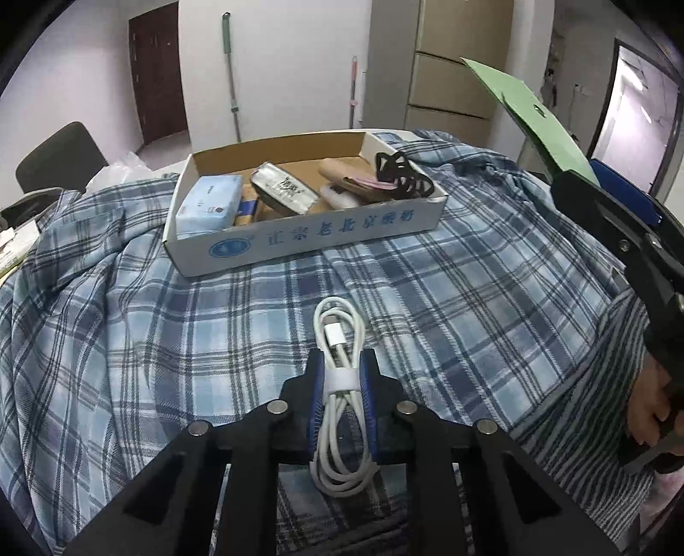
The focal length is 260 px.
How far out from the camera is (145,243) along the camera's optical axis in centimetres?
20.4

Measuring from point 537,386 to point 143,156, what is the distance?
3.917 metres

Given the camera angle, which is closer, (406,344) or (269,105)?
(406,344)

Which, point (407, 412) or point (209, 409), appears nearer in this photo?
point (407, 412)

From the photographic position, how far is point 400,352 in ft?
0.492

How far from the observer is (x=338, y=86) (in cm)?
109.7

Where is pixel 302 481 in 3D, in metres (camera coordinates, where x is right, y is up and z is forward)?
(-0.020, -0.097, 0.105)

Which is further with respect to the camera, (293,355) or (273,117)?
(273,117)

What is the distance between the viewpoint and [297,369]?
149 millimetres

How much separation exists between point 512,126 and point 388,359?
1743 millimetres

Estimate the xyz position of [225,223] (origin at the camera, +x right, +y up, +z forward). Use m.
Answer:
(-0.084, 0.048, 0.173)

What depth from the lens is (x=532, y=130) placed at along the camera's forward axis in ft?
0.246

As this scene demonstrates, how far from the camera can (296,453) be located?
0.063 meters

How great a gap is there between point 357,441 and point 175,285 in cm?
17.7

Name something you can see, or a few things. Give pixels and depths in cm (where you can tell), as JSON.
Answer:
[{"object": "coiled white charging cable", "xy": [340, 329]}, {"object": "tan wallet", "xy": [346, 175], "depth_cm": 21.3}, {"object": "blue tissue pack", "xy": [210, 205], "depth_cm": 17.2}, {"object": "pouch", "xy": [530, 116], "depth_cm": 7.9}, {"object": "silver packet", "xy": [282, 188], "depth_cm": 17.1}, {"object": "open cardboard box", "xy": [299, 240], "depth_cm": 19.7}]

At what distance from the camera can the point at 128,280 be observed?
0.179 meters

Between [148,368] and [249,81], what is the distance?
1.375 meters

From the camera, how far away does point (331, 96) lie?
3.724 ft
